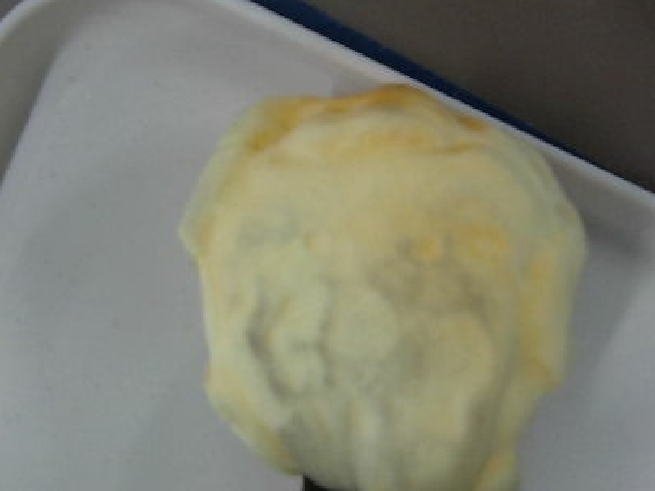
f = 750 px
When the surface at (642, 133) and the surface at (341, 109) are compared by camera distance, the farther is the surface at (642, 133).
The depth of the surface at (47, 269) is 16 cm.
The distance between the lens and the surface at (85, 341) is 16 cm.
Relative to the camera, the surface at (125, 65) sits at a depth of 15 cm.
